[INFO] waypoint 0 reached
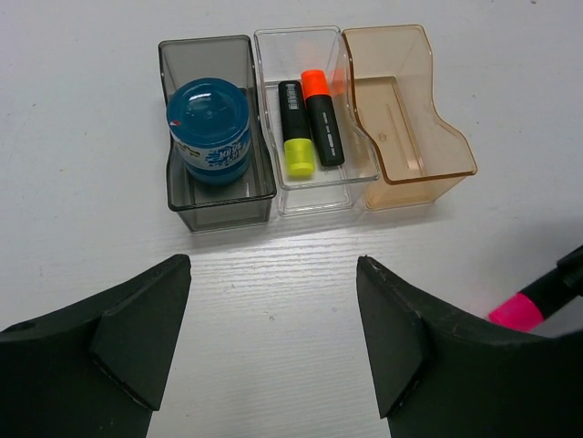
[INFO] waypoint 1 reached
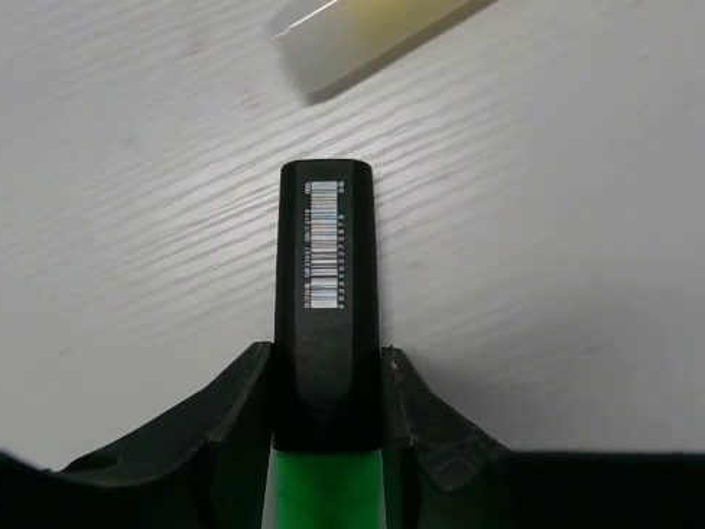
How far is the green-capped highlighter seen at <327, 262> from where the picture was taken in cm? 14.3
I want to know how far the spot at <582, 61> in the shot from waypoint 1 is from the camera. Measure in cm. 15.3
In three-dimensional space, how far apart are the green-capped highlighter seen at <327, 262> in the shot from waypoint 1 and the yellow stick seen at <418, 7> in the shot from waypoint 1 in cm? 6.8
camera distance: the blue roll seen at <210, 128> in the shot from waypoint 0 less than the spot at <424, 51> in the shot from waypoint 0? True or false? true
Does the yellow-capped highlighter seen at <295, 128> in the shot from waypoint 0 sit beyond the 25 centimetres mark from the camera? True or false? true
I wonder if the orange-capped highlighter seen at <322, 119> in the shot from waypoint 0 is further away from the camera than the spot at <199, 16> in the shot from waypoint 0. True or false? false
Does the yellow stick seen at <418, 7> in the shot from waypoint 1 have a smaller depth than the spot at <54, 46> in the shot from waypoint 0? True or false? true
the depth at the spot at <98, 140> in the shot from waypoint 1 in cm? 16.1
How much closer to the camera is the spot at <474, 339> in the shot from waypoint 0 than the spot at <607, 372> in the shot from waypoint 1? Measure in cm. 8.6
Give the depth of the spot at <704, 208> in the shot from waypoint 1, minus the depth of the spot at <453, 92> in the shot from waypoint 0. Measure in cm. -24.4
